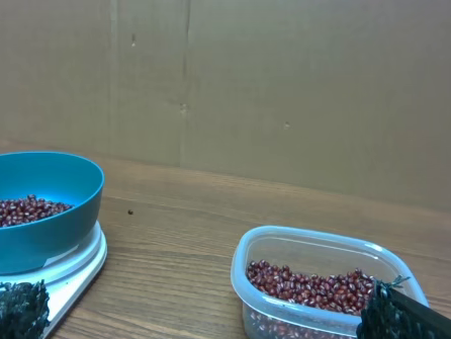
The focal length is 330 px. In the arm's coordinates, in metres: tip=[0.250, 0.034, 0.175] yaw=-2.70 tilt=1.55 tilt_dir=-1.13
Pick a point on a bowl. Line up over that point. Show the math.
Bowl: pixel (9, 202)
Going straight down, the gripper lands: below the picture
Gap right in the picture ~ -0.222 m
Gap up in the picture ~ 0.255 m
Picture right, in the arm's axes = (cos(yaw), sin(yaw)) = (cos(-2.70), sin(-2.70)) = (-0.904, -0.427)
Picture up, in the arm's axes = (-sin(yaw), cos(yaw)) = (0.427, -0.904)
Move = gap right * picture right + gap up * picture up = -0.222 * (-0.904, -0.427) + 0.255 * (0.427, -0.904) = (0.310, -0.136) m
Goal = tip + move = (0.250, 0.034) + (0.310, -0.136) = (0.560, -0.102) m
Distance to move = sqrt(0.310**2 + (-0.136)**2) = 0.339 m
Lined up before the move (within 0.02 m)? 0.339 >= 0.02, so no
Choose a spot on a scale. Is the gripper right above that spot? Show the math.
Scale: pixel (55, 275)
Going straight down, the gripper lands: below the picture
Gap right in the picture ~ -0.134 m
Gap up in the picture ~ 0.166 m
Picture right, in the arm's axes = (cos(yaw), sin(yaw)) = (cos(-2.70), sin(-2.70)) = (-0.904, -0.427)
Picture up, in the arm's axes = (-sin(yaw), cos(yaw)) = (0.427, -0.904)
Move = gap right * picture right + gap up * picture up = -0.134 * (-0.904, -0.427) + 0.166 * (0.427, -0.904) = (0.192, -0.093) m
Goal = tip + move = (0.250, 0.034) + (0.192, -0.093) = (0.442, -0.059) m
Distance to move = sqrt(0.192**2 + (-0.093)**2) = 0.213 m
Lined up (within 0.02 m)? 0.213 >= 0.02, so no
